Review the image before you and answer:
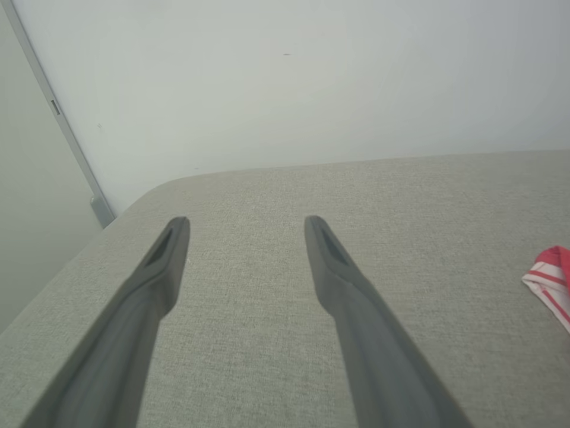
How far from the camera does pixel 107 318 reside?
6.6 centimetres

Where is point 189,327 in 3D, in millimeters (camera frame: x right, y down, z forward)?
(-81, 97, 244)

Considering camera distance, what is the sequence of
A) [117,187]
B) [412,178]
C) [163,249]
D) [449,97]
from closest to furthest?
[163,249] → [412,178] → [449,97] → [117,187]

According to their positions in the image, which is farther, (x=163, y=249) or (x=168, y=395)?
(x=168, y=395)

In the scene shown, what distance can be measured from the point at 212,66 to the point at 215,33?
6.5cm

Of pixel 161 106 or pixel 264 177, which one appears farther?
pixel 161 106

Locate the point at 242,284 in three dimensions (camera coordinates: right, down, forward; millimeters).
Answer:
(-40, 67, 275)

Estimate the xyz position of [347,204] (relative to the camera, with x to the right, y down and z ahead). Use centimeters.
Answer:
(7.6, -1.2, 36.1)

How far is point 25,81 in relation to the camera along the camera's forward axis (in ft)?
2.030

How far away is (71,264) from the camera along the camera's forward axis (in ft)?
1.214

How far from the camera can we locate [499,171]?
38.2cm

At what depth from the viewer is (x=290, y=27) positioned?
21.64 inches

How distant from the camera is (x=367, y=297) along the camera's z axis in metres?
0.072

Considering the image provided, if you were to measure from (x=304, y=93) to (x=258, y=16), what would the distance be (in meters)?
0.172

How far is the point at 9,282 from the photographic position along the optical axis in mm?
600

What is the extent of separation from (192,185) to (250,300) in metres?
0.313

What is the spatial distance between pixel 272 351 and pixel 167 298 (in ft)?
0.517

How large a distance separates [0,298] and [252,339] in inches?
27.87

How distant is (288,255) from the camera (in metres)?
0.299

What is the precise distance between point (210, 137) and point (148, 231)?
0.390 meters

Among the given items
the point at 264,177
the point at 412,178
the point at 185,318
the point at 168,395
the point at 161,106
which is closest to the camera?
the point at 168,395

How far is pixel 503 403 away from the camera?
0.582 ft
